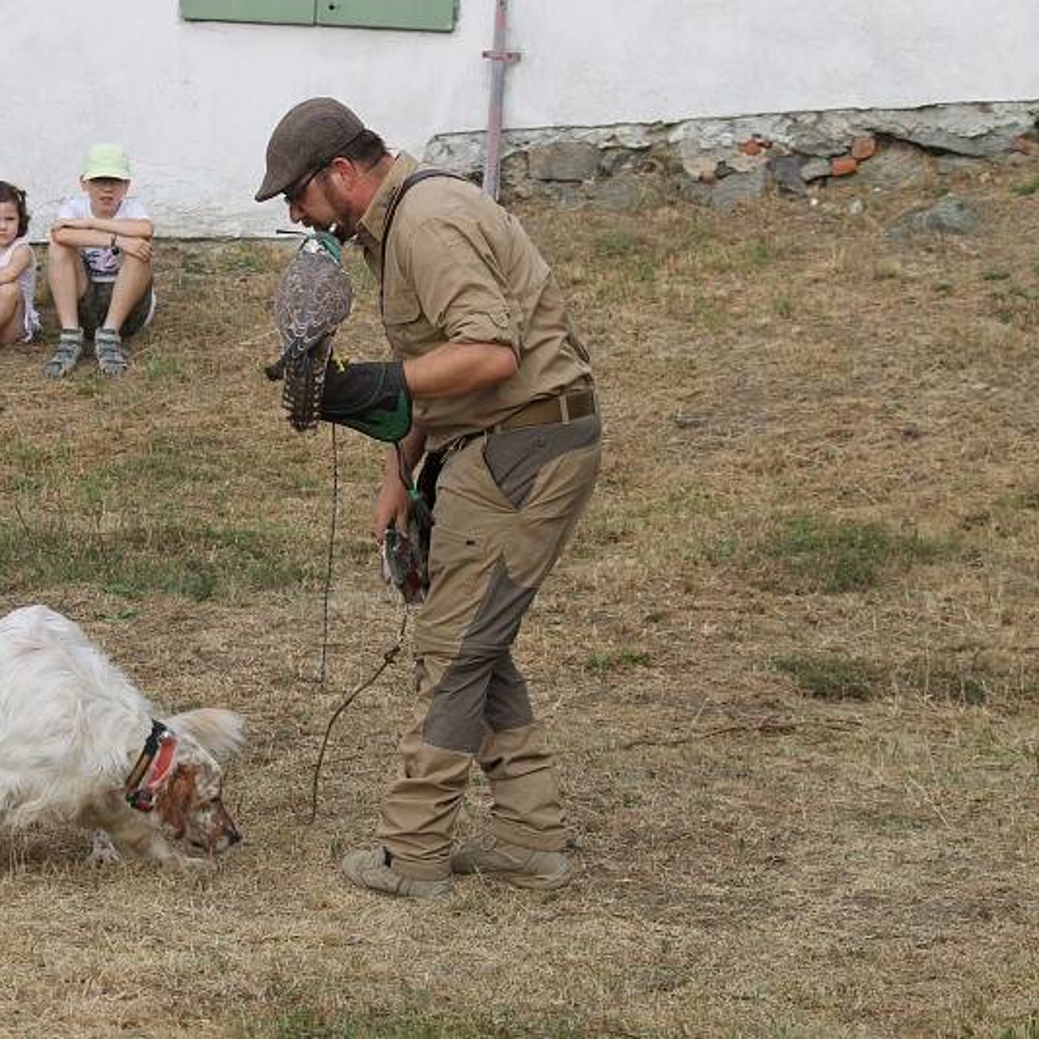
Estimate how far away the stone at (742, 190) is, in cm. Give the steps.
Endpoints: (710, 196), (768, 184)
Actual size ~ 37.8 cm
Size in pixels = sqrt((768 - 710)**2 + (196 - 184)**2) = 59 px
Focal length ~ 2130 px
Distance = focal length * actual size / size in pixels = 2130 * 37.8 / 59 = 1364.6 cm
